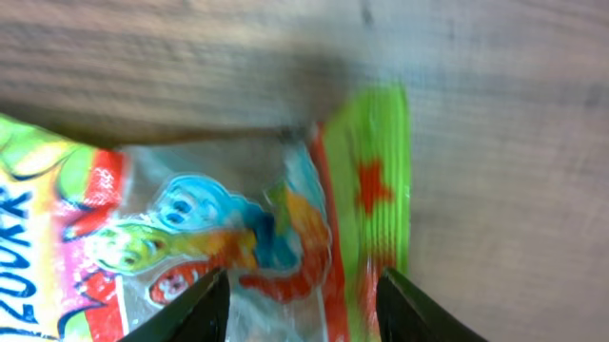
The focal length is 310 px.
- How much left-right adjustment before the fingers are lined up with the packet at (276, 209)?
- Left by 0.8 cm
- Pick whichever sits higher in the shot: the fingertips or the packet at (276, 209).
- The packet at (276, 209)
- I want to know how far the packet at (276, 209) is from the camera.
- About 10.5 cm
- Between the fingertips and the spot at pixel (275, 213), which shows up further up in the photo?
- The spot at pixel (275, 213)
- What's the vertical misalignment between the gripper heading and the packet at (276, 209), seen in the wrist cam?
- Up by 1.5 cm
